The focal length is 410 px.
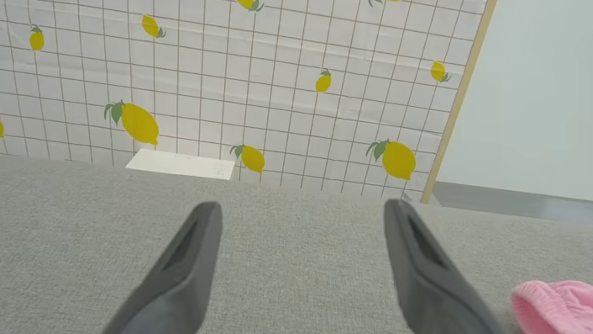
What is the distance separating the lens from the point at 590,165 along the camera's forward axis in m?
1.109

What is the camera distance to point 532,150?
108.6cm

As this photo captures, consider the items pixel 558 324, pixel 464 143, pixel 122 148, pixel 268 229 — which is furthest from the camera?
pixel 464 143

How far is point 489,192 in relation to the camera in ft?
3.769

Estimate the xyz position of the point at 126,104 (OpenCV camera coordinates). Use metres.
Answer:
(-0.369, -0.137, 0.877)

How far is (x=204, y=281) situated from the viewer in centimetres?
8.7

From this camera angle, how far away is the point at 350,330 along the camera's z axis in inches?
10.04

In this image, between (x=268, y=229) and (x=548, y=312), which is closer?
(x=548, y=312)

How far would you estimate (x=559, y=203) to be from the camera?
116.5 cm

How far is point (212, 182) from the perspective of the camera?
0.418m

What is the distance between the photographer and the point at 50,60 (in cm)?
83.2

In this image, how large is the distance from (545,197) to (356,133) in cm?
64.6

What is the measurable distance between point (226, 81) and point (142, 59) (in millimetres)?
176

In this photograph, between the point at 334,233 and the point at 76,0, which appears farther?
the point at 76,0

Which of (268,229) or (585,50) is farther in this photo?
(585,50)

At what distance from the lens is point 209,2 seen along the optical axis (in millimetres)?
786

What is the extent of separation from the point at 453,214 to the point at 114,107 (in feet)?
2.428

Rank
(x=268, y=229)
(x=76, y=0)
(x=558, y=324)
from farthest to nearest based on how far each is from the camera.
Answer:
(x=76, y=0), (x=268, y=229), (x=558, y=324)

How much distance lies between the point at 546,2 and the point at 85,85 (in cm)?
102.4

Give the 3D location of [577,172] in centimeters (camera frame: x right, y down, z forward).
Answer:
(76.8, 1.5, 111.8)

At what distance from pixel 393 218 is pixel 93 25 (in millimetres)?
873

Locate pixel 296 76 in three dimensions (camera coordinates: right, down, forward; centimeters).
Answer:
(-0.1, -18.8, 85.2)

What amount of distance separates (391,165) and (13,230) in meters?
0.778
